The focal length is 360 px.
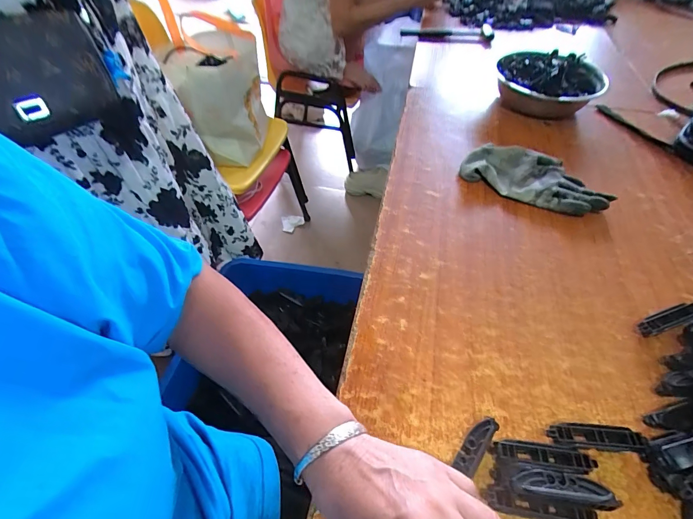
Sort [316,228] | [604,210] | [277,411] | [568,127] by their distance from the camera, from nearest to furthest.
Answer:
1. [277,411]
2. [604,210]
3. [568,127]
4. [316,228]

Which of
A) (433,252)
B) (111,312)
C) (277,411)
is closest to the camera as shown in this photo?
(111,312)

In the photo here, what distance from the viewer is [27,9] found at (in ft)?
1.23

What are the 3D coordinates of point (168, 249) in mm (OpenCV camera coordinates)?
(-152, -9, 307)

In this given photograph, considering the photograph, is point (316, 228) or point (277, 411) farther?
point (316, 228)

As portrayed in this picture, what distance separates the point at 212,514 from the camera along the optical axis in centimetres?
30.8

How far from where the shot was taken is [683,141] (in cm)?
61.9

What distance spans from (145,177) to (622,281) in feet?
2.25

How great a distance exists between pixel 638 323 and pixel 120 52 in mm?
707

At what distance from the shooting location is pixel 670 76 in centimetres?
80.7

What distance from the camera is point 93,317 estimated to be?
21.9cm

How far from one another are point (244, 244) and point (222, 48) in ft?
1.39

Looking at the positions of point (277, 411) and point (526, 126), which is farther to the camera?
point (526, 126)

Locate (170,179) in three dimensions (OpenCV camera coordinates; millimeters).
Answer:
(-294, -133, 599)

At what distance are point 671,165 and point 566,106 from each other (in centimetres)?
19.8

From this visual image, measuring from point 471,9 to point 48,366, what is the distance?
1323mm

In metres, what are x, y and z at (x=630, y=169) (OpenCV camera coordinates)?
(0.466, -0.148, 0.588)

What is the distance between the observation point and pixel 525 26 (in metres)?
1.05

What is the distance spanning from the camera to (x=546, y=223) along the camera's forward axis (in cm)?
50.7

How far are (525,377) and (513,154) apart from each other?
14.42 inches

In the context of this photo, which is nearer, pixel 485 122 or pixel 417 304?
pixel 417 304

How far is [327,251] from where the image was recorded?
1279 mm

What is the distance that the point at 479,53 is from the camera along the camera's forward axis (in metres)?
1.00
